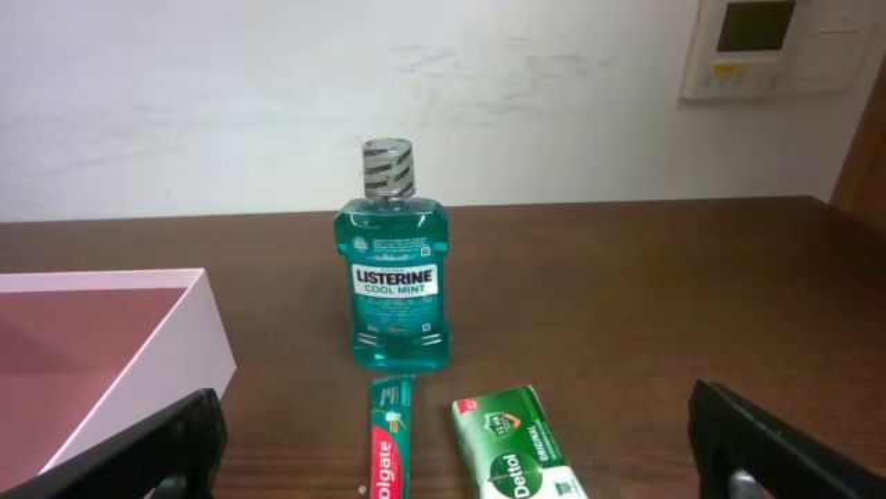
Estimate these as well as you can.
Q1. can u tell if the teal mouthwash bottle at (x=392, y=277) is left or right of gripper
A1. Left

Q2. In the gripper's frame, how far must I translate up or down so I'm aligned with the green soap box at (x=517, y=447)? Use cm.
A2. Down by 13.6cm

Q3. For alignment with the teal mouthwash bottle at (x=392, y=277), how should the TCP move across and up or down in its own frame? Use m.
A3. Left by 0.033m, down by 0.073m

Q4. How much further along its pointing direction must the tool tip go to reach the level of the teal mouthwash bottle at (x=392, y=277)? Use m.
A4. 0.195m

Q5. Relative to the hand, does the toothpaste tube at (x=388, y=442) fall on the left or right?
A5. Left

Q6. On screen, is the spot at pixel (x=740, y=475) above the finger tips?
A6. No

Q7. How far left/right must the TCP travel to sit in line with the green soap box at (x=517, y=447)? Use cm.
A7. Right by 4.3cm

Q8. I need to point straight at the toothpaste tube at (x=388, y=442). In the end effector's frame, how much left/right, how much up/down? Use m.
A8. Left by 0.031m, down by 0.149m

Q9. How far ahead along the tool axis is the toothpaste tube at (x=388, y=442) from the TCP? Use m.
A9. 0.126m

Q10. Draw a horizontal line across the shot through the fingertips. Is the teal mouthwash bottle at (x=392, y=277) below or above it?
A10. Above

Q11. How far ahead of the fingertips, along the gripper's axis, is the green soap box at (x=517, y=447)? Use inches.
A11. 4.4in

